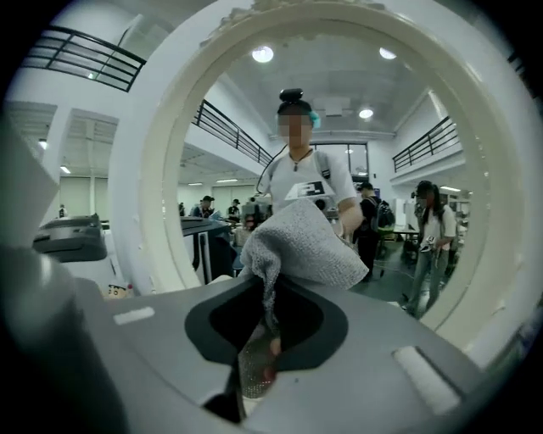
Q: Checking: how far is the cloth @ 301,242 from my camera right now?
a: 87 millimetres
b: 59 millimetres
A: a
Q: I want to know how far the surface at 170,173 is from the surface at 344,292.
a: 294 millimetres
b: 554 millimetres
c: 156 millimetres
A: a
Q: Please report the distance between the lens and the surface at 266,270.
a: 91 millimetres
b: 50 millimetres
c: 303 millimetres
d: 166 millimetres
A: a
Q: Depth to the surface at 321,257, please.
a: 40 millimetres
b: 86 millimetres
c: 183 millimetres
A: b
Q: dist the cloth @ 301,242 to the surface at 321,257?
A: 19 millimetres.
Q: the camera and the surface at 344,292 more than 200 millimetres apart?
a: Yes
b: No
A: b
